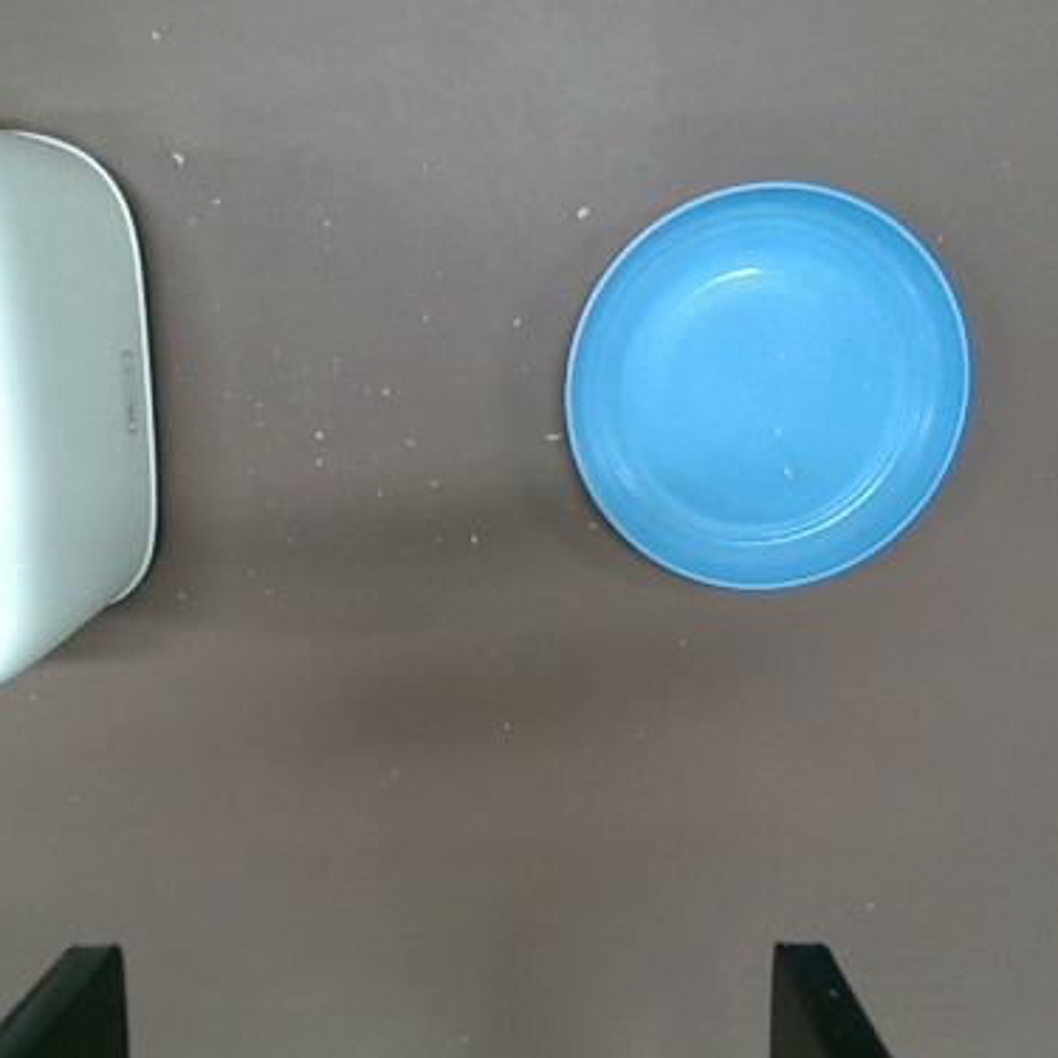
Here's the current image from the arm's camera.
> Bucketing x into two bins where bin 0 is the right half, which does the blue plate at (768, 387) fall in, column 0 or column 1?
column 0
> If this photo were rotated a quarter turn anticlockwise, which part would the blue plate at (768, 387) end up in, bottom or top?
top
